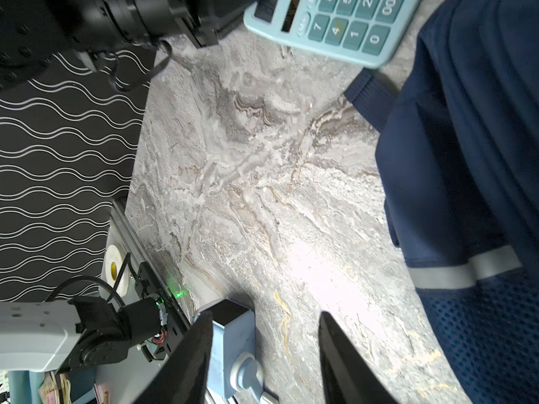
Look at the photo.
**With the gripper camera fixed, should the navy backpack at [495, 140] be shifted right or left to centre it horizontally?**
left

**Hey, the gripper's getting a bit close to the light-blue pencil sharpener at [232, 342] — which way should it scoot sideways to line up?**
left

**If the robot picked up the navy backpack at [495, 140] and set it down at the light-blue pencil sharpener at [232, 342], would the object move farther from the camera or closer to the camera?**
farther

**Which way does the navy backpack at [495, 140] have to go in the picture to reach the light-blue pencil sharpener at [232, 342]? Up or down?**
down

